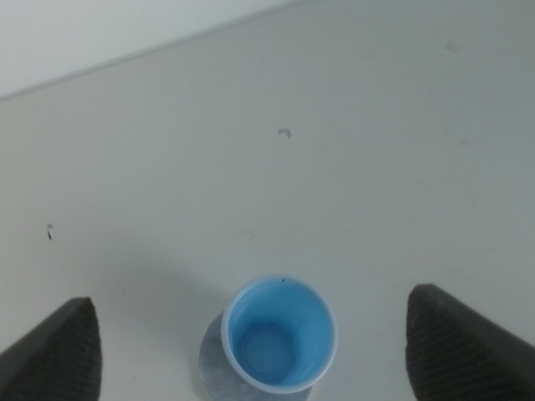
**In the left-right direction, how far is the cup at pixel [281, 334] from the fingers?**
2.5cm right

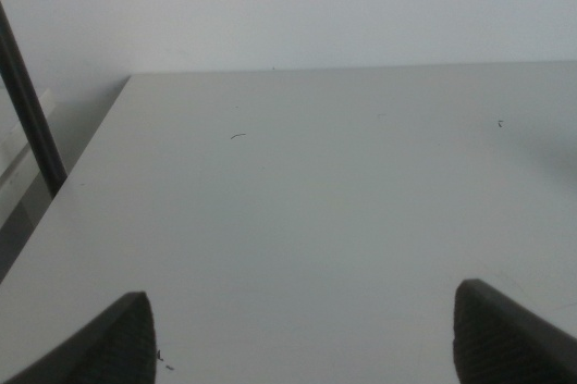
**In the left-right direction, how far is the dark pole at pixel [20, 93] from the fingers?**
21.8cm left

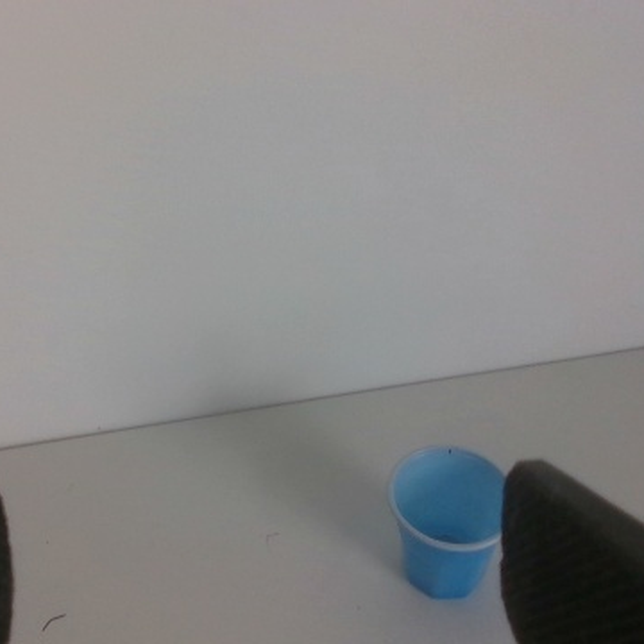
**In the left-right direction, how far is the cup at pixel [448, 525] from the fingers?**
12.8cm right

